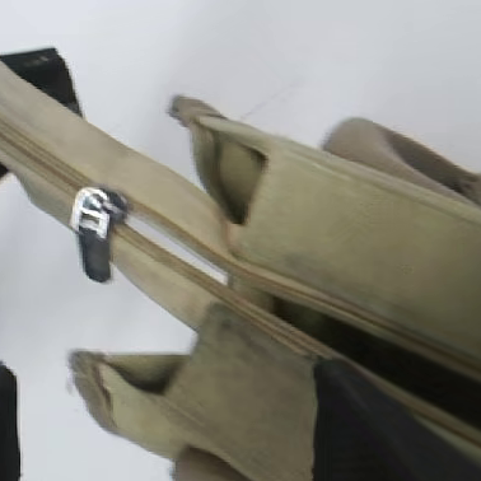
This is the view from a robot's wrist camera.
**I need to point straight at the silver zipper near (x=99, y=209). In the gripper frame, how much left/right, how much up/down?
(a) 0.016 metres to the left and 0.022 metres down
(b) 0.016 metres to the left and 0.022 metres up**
b

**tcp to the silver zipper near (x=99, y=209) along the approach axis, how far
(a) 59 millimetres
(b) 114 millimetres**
a

